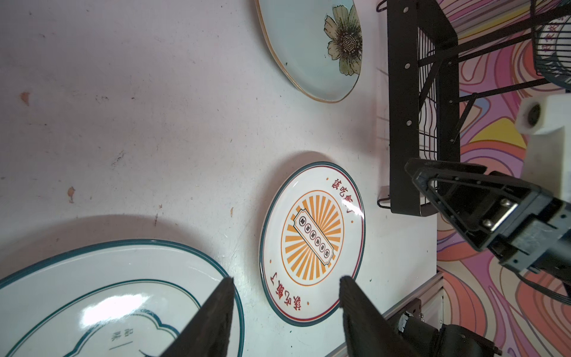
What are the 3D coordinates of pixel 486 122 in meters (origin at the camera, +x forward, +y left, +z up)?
(0.576, -0.577, 0.144)

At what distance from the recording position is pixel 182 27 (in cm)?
18.6

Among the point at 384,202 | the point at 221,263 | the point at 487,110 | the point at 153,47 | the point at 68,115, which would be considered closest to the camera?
the point at 68,115

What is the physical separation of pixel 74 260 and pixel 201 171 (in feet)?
0.335

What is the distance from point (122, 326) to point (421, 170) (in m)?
0.298

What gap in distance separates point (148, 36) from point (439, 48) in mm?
677

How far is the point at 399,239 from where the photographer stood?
45.1cm

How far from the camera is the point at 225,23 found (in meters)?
0.211

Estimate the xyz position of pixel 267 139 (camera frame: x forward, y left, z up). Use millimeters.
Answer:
(242, 23, 42)

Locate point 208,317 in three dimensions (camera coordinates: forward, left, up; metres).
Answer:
(0.069, 0.027, -0.046)

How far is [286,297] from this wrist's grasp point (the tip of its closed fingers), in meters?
0.172

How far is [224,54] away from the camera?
0.211 meters

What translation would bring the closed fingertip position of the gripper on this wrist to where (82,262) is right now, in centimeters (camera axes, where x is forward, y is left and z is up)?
(3.5, 13.3, -0.3)

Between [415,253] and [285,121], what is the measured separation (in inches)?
18.99

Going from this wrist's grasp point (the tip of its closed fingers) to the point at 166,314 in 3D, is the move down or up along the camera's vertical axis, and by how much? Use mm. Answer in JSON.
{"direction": "down", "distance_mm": 62}

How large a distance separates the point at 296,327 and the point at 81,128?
0.301 metres

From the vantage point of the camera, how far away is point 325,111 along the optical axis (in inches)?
12.06

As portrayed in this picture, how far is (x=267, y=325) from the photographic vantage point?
0.240 m

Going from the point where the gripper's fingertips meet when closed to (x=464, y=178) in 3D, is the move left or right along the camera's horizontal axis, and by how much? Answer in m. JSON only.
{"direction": "right", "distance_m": 0.172}

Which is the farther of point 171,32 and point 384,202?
point 384,202

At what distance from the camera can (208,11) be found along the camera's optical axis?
201mm

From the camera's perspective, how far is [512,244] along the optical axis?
0.572ft

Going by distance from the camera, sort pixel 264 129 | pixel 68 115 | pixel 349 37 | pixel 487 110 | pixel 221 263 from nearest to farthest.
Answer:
pixel 68 115 → pixel 221 263 → pixel 264 129 → pixel 349 37 → pixel 487 110

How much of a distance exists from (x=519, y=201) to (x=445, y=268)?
610 millimetres

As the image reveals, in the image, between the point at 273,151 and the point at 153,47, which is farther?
the point at 273,151

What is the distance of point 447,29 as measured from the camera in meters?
0.484
